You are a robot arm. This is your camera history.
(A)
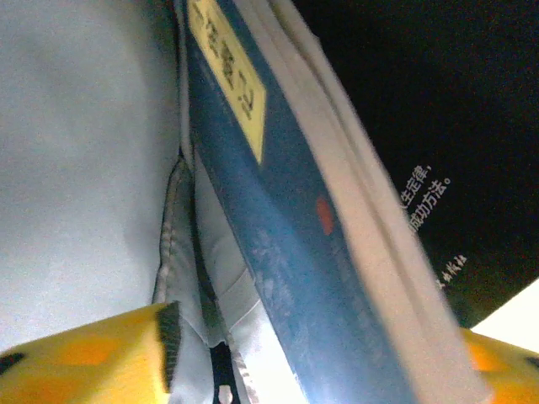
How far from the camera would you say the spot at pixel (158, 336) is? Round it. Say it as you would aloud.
Eight centimetres.

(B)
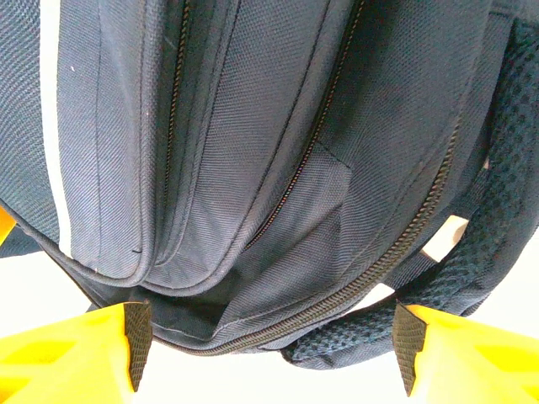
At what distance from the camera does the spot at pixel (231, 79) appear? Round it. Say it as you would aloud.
Ten centimetres.

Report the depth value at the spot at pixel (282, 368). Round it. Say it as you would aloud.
Twenty-four centimetres.

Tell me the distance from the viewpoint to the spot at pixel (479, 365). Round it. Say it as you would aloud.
Six centimetres.

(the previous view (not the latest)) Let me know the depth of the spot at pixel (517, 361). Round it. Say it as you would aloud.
Six centimetres.

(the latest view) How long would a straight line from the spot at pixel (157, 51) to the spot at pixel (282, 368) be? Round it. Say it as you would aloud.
Twenty-two centimetres.

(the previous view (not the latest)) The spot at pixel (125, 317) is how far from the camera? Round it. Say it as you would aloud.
Eight centimetres.

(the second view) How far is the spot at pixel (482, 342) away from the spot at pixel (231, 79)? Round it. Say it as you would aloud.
Nine centimetres.

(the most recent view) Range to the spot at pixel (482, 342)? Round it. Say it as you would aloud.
Seven centimetres.

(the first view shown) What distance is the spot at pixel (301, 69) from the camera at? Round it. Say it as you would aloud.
Seven centimetres.

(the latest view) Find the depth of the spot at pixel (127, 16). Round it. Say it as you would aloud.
Nine centimetres.

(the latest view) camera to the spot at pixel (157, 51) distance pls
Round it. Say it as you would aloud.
Nine centimetres.

